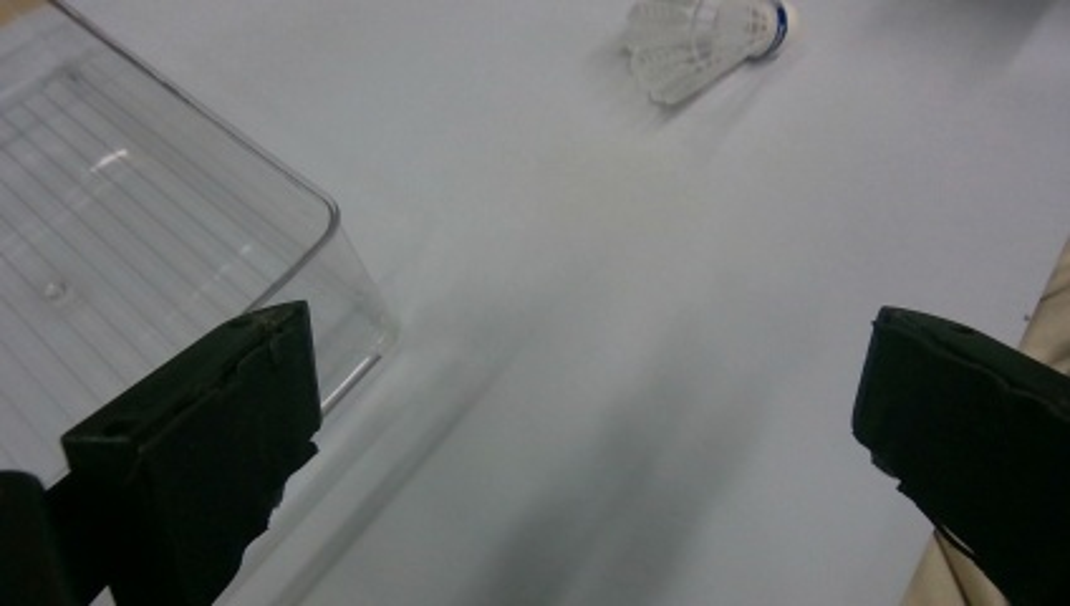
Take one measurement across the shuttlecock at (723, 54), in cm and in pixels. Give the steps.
Actual size ~ 7.4 cm
Edge pixels: (629, 54), (776, 54)
Size in the image = 776 - 629 = 147 px
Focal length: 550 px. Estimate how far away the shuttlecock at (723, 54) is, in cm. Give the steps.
Distance from the camera = focal length * actual size / size in the image = 550 * 7.4 / 147 = 27.7 cm
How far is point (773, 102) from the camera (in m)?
0.27
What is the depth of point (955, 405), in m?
0.07
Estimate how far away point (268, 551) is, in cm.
18.1
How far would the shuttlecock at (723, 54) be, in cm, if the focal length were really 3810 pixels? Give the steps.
Distance from the camera = focal length * actual size / size in the image = 3810 * 7.4 / 147 = 191.8 cm
